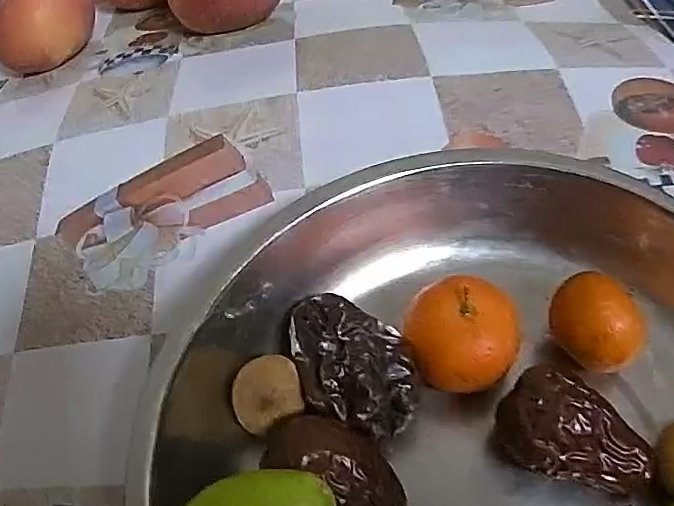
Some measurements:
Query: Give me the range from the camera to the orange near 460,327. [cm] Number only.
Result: 19.3
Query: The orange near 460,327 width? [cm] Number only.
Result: 3.7
